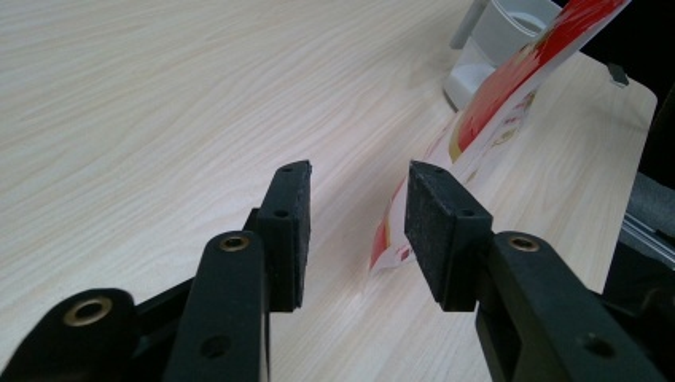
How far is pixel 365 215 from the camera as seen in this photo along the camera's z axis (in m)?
0.272

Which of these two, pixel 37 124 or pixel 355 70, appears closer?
pixel 37 124

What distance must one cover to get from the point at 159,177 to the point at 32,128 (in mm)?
105

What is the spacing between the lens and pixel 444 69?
16.27 inches

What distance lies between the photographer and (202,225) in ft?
0.791

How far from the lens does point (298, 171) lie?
107 mm

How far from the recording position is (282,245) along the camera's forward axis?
0.081 m

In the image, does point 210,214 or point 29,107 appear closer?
point 210,214

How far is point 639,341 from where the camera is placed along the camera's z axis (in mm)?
64

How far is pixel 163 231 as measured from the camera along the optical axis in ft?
0.763

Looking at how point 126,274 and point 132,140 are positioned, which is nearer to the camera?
point 126,274

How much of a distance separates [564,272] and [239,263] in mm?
63

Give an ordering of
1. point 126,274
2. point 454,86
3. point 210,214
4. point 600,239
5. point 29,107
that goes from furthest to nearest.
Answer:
1. point 454,86
2. point 600,239
3. point 29,107
4. point 210,214
5. point 126,274

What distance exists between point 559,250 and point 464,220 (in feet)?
0.871

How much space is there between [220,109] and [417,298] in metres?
0.228

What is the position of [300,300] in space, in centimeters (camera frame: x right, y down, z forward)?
(-0.9, 2.7, 8.7)

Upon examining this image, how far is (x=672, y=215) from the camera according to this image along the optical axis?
4.206 ft

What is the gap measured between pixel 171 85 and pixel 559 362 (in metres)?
0.343

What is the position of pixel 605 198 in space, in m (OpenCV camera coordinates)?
(0.264, 0.007, 0.337)

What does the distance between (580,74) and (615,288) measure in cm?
29.2

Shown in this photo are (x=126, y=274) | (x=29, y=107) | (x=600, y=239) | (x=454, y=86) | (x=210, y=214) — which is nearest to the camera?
(x=126, y=274)

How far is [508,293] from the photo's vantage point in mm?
67

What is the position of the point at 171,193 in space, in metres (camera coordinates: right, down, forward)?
(-0.121, 0.001, 0.250)
